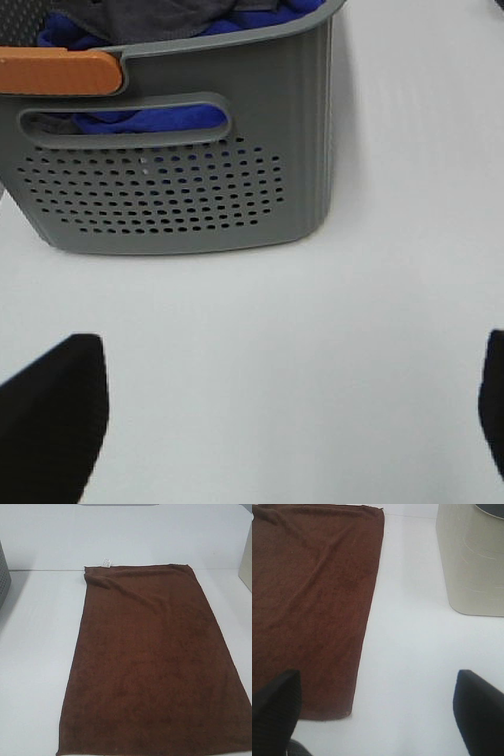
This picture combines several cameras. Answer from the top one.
The gripper's remaining advance to be level with the orange handle near column 18, row 71 is 211 millimeters.
For a straight-on approach to the orange handle near column 18, row 71, shift the end effector 139 millimeters left and 37 millimeters up.
